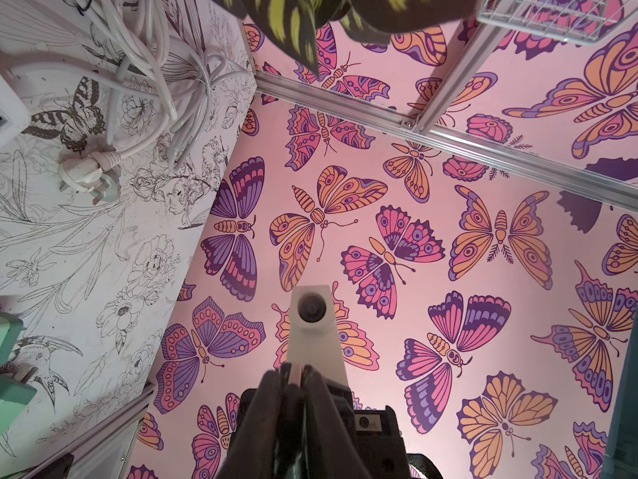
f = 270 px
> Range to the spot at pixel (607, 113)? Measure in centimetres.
That's 48.3 centimetres.
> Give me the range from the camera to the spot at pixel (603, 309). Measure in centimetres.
It's about 62.1 centimetres away.
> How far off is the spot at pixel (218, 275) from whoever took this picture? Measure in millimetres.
Roughly 623 millimetres from the viewpoint.
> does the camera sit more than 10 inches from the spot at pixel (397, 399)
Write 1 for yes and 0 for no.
1
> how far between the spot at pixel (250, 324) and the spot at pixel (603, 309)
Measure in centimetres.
Estimated: 75.3 centimetres.
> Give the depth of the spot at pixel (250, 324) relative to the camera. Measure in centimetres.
About 61.1 centimetres.
